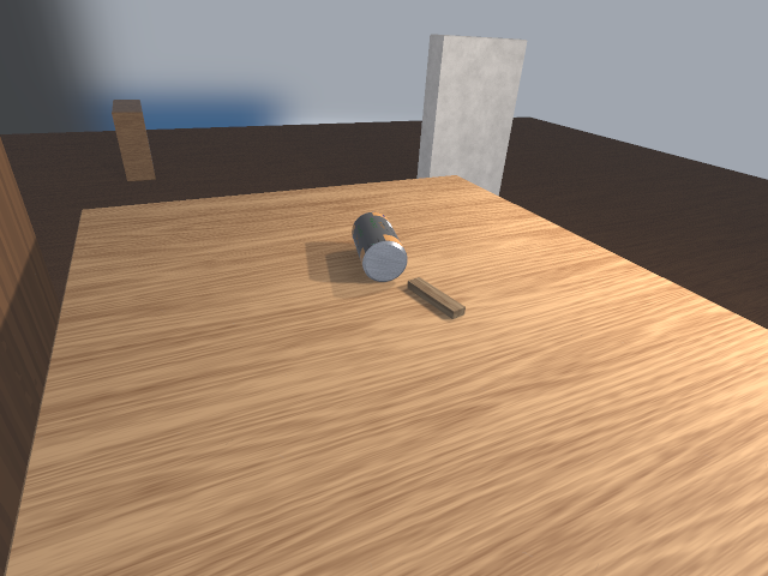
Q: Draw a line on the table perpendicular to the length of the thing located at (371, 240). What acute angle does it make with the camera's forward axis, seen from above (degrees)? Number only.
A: 79
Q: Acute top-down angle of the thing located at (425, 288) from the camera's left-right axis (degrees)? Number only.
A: 54
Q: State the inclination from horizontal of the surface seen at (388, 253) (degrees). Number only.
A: 90
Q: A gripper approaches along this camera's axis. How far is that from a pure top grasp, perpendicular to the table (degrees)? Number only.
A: 60
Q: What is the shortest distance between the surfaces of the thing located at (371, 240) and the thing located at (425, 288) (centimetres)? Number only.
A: 1.8
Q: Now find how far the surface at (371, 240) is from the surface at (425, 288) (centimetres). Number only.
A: 10.3
